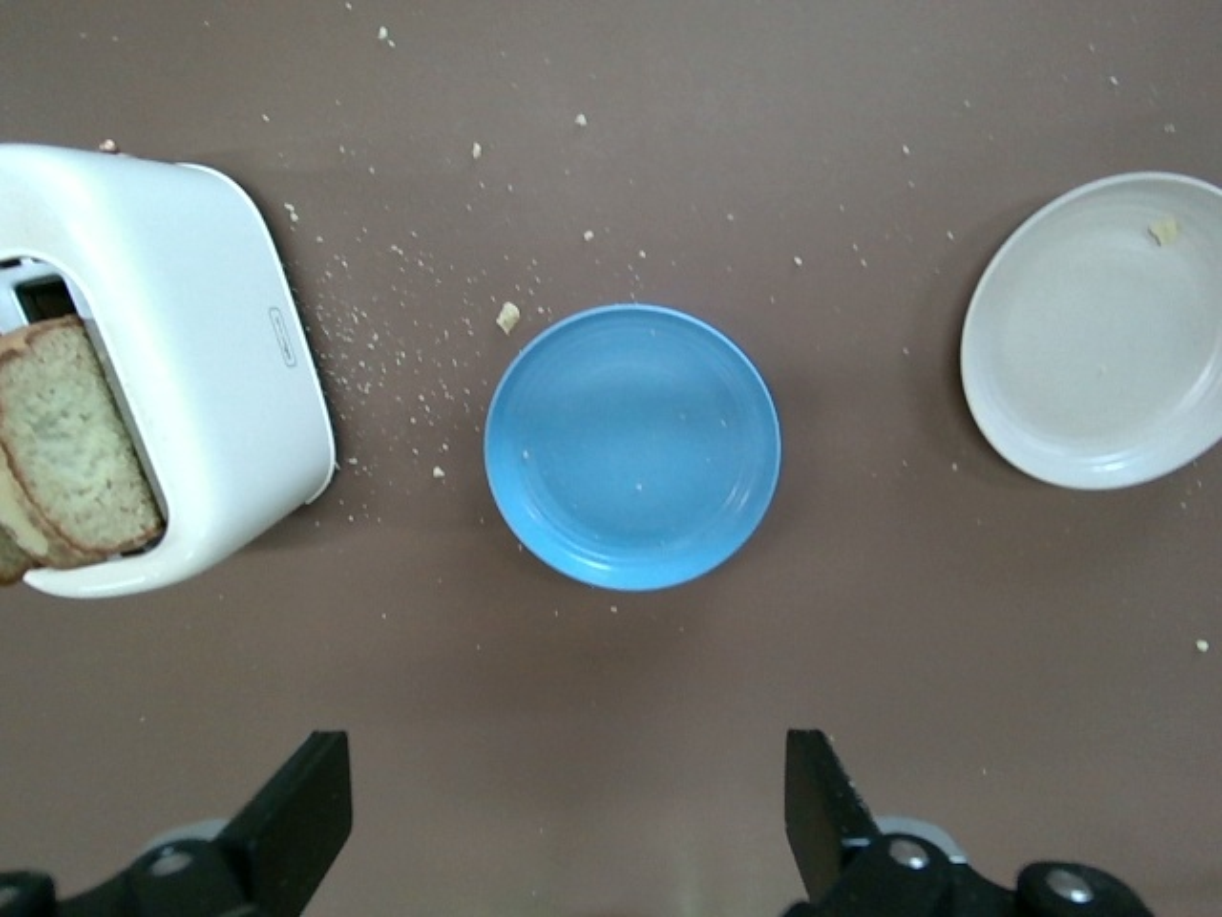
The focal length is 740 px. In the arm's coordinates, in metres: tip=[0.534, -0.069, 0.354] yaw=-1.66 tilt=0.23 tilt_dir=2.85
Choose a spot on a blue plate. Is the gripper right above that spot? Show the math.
Blue plate: at (634, 430)
Spot straight below the gripper: (625, 395)
Error right in the picture ≈ 0.005 m
Error up in the picture ≈ -0.026 m
Picture right, in the arm's axes = (cos(yaw), sin(yaw)) = (cos(-1.66), sin(-1.66)) = (-0.089, -0.996)
Picture up, in the arm's axes = (-sin(yaw), cos(yaw)) = (0.996, -0.089)
Move = error right × picture right + error up × picture up = 0.005 × (-0.089, -0.996) + (-0.026) × (0.996, -0.089) = (-0.026, -0.003) m
Goal = tip + move = (0.534, -0.069) + (-0.026, -0.003) = (0.508, -0.072) m
Length of the move = √((-0.026)² + (-0.003)²) = 0.026 m
Lined up (within 0.02 m)? 0.026 ≥ 0.02, so no
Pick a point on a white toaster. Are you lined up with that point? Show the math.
White toaster: at (159, 249)
Spot straight below the gripper: (625, 395)
Error right in the picture ≈ -0.225 m
Error up in the picture ≈ 0.104 m
Picture right, in the arm's axes = (cos(yaw), sin(yaw)) = (cos(-1.66), sin(-1.66)) = (-0.089, -0.996)
Picture up, in the arm's axes = (-sin(yaw), cos(yaw)) = (0.996, -0.089)
Move = error right × picture right + error up × picture up = -0.225 × (-0.089, -0.996) + 0.104 × (0.996, -0.089) = (0.124, 0.215) m
Goal = tip + move = (0.534, -0.069) + (0.124, 0.215) = (0.658, 0.146) m
Length of the move = √(0.124² + 0.215²) = 0.248 m
Lined up (within 0.02 m)? 0.248 ≥ 0.02, so no
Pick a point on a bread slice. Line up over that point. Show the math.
Bread slice: at (79, 505)
Spot straight below the gripper: (625, 395)
Error right in the picture ≈ -0.247 m
Error up in the picture ≈ -0.007 m
Picture right, in the arm's axes = (cos(yaw), sin(yaw)) = (cos(-1.66), sin(-1.66)) = (-0.089, -0.996)
Picture up, in the arm's axes = (-sin(yaw), cos(yaw)) = (0.996, -0.089)
Move = error right × picture right + error up × picture up = -0.247 × (-0.089, -0.996) + (-0.007) × (0.996, -0.089) = (0.015, 0.247) m
Goal = tip + move = (0.534, -0.069) + (0.015, 0.247) = (0.549, 0.178) m
Length of the move = √(0.015² + 0.247²) = 0.247 m
Lined up before the move (within 0.02 m)? 0.247 ≥ 0.02, so no
